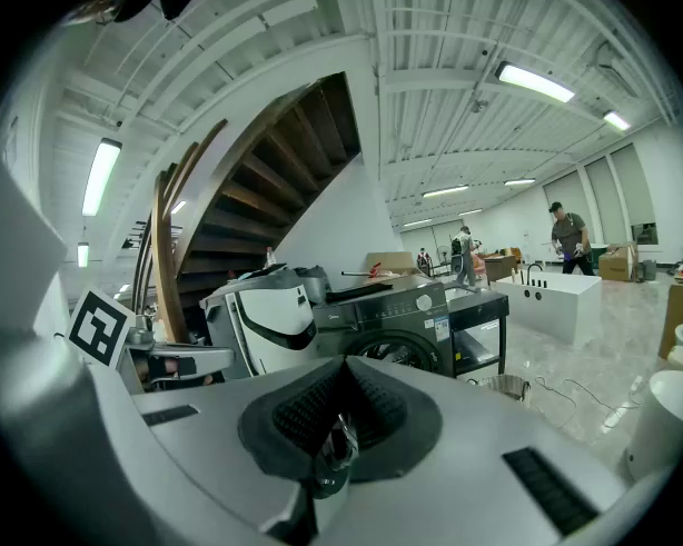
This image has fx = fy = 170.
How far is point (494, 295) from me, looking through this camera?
40.2 in

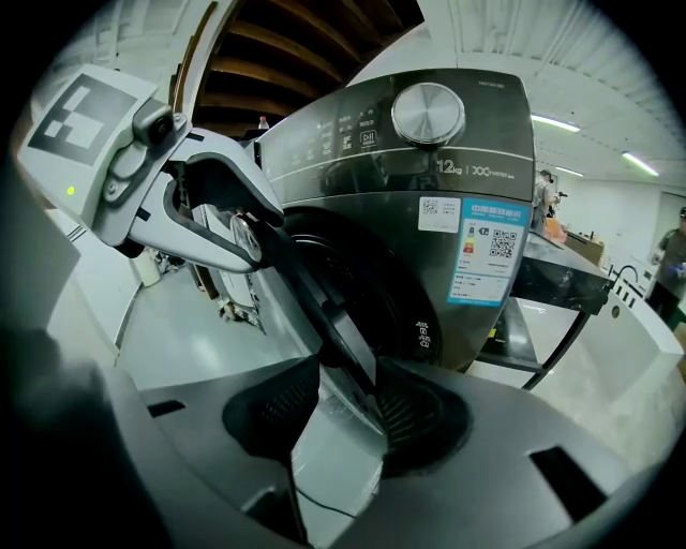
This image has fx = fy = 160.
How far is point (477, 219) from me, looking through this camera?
4.9 in

